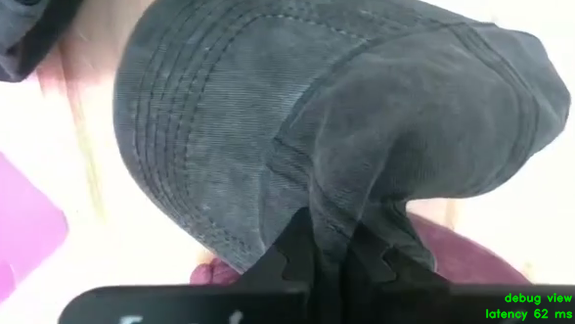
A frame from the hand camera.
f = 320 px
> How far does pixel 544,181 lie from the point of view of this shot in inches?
7.4 in
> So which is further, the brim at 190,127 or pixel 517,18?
pixel 517,18
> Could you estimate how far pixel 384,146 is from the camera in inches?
3.9 in
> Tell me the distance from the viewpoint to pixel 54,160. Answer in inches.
7.3 in
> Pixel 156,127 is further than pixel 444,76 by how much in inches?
1.2 in
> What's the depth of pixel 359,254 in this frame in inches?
2.8 in
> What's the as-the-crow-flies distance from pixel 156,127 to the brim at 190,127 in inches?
0.6 in
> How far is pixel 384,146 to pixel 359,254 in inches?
1.6 in
